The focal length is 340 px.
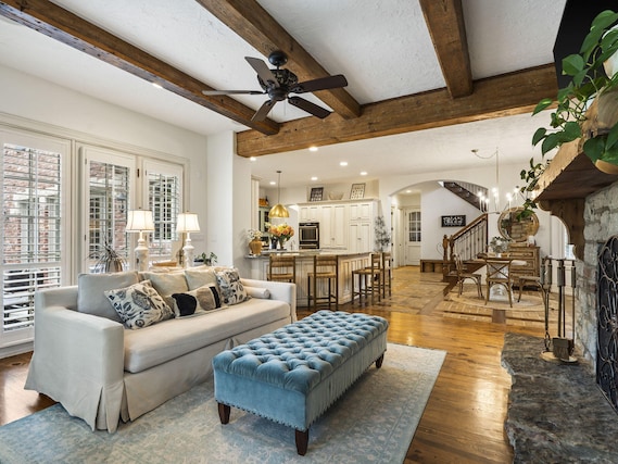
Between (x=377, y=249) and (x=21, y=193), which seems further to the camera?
(x=377, y=249)

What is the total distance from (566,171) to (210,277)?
3.19m

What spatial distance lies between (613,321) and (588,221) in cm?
80

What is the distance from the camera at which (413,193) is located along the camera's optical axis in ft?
40.1

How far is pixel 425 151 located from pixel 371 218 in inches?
129

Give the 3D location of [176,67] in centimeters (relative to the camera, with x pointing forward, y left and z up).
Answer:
(343, 134, 166)

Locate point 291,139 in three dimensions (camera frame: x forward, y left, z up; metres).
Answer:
(4.92, 0.25, 1.35)

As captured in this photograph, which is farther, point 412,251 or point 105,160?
point 412,251

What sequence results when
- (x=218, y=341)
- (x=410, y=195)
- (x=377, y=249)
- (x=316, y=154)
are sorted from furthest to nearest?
1. (x=410, y=195)
2. (x=377, y=249)
3. (x=316, y=154)
4. (x=218, y=341)

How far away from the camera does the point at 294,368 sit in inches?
79.2

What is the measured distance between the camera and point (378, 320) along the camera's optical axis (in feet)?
9.95

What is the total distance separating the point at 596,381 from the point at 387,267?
540 centimetres

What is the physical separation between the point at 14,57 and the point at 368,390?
176 inches

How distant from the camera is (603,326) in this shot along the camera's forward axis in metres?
1.91

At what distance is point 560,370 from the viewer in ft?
6.90

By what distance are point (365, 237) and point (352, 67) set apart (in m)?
6.45

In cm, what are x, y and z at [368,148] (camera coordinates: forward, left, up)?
(610, -109, 152)

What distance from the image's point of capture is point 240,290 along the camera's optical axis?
375cm

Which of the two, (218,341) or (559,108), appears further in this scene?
(218,341)

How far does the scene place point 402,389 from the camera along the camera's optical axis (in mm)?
2655

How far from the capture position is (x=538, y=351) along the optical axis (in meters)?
2.37

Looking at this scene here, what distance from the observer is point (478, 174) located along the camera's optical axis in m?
7.56

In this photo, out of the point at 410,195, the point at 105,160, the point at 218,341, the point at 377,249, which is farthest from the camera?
the point at 410,195
